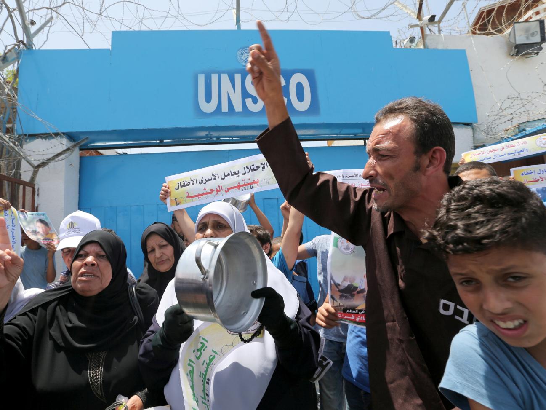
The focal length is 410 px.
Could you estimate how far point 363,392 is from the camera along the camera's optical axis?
2.09 meters

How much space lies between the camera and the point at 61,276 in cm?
344

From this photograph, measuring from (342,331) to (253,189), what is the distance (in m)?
1.45

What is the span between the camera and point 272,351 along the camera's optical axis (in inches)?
69.4

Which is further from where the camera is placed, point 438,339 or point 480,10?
point 480,10

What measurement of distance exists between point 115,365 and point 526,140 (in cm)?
404

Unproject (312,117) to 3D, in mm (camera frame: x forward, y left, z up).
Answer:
(5576, -545, 1192)

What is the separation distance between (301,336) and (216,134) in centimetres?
440

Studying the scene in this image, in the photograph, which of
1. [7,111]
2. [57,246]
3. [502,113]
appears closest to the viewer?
[57,246]

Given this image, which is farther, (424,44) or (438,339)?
(424,44)

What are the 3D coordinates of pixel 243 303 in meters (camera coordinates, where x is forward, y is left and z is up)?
(1.47, 0.11, -0.35)

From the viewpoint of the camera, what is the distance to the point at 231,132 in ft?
18.8

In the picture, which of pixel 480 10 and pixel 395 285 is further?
pixel 480 10

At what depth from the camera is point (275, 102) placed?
141 centimetres

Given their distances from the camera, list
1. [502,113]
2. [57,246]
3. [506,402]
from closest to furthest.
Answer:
[506,402]
[57,246]
[502,113]

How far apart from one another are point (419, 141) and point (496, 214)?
44 centimetres

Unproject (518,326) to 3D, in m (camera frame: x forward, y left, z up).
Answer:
(0.97, -0.57, -0.28)

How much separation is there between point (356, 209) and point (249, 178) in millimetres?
2205

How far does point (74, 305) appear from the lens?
2198 millimetres

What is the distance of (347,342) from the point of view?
225 centimetres

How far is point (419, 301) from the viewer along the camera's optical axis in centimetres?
127

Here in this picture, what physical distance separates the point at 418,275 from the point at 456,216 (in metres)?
0.30

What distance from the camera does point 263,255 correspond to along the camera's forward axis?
149 centimetres
